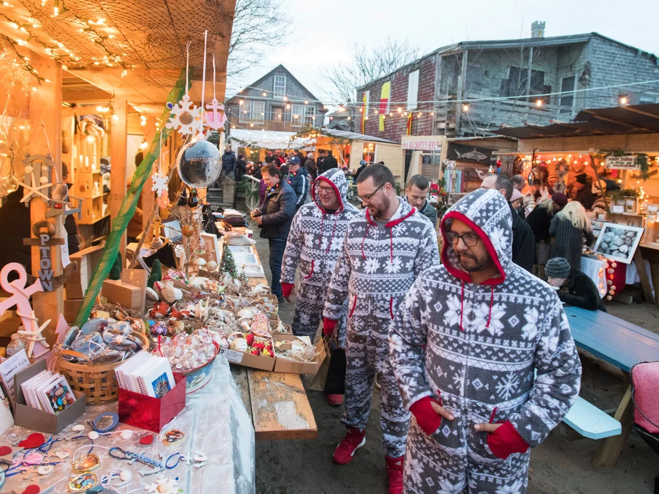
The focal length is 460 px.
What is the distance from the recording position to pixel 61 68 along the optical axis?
2785 millimetres

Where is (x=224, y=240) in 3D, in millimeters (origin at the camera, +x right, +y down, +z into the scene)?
(-1485, -90, 6557)

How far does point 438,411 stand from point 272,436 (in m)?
0.91

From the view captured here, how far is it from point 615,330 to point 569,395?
3233 millimetres

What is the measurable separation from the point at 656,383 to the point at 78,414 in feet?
11.7

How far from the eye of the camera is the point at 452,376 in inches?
76.7

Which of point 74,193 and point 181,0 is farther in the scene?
point 74,193

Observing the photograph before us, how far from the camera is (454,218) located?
191 cm

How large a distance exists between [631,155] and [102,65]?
8.50 metres

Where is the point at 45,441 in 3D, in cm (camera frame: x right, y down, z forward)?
(-111, 76, 181)

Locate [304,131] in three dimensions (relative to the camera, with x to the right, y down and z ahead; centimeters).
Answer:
(-125, -565, 2264)

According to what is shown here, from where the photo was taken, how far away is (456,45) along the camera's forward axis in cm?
1800

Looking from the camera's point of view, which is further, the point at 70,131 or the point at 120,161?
the point at 70,131

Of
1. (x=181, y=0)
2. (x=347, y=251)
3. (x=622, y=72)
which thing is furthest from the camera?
(x=622, y=72)

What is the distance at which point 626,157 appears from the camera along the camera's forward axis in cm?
825

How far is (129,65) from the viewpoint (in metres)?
3.21

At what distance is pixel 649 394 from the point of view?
3249mm

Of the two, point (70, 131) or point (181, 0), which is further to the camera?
point (70, 131)

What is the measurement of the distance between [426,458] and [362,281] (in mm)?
1227

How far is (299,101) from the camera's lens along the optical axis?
20042 millimetres

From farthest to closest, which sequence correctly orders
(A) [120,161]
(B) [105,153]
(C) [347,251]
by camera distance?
(B) [105,153]
(A) [120,161]
(C) [347,251]

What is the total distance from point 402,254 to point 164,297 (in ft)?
5.76

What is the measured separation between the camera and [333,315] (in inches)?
134
